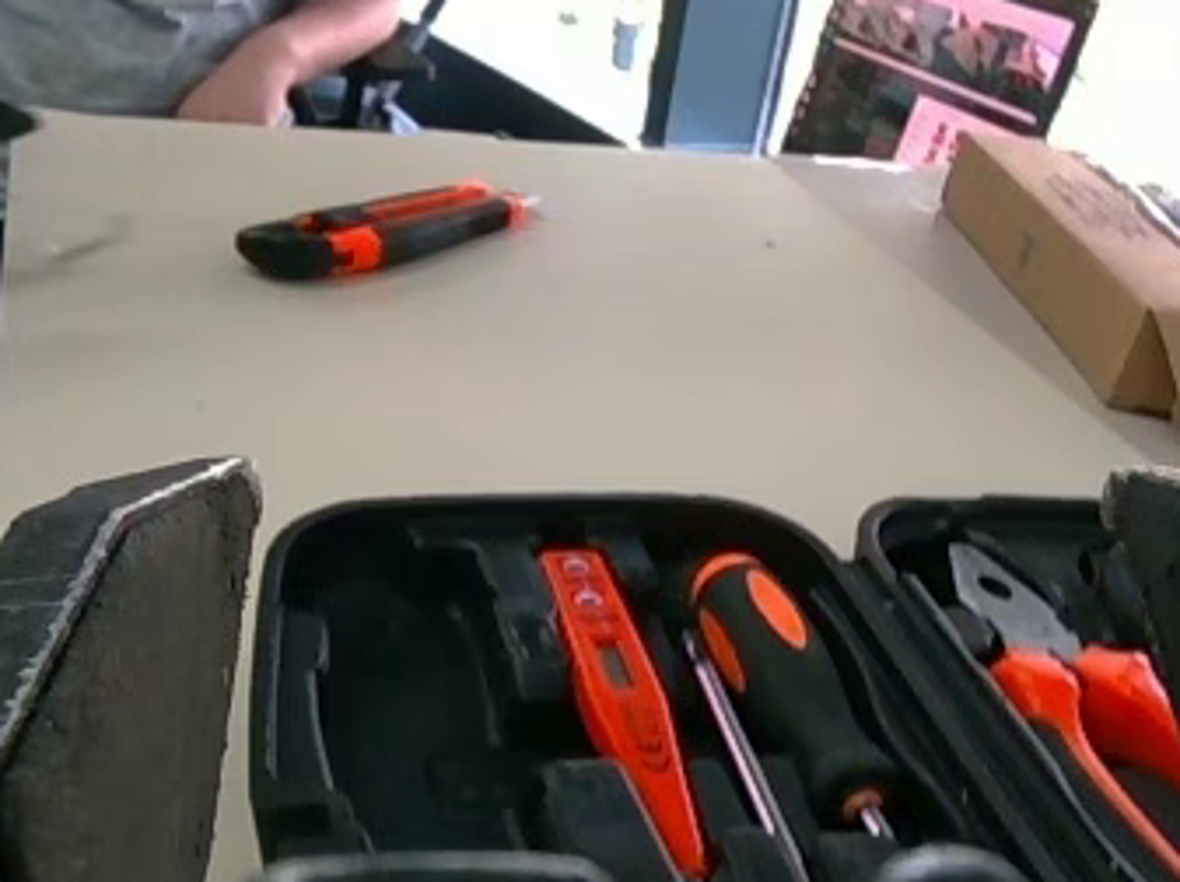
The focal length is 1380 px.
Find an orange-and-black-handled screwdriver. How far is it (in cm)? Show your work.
Position in the image: (758, 631)
Opposite edges: (751, 727), (839, 675)
Size in the image = √((839 − 751)² + (727 − 675)²) = 102 px
Real size ≈ 2.3 cm
Depth = focal length × real size / size in the image = 1380 × 2.3 / 102 = 31.1 cm
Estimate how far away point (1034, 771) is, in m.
0.278
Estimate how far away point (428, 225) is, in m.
0.570
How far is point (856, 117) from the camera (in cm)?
131.4
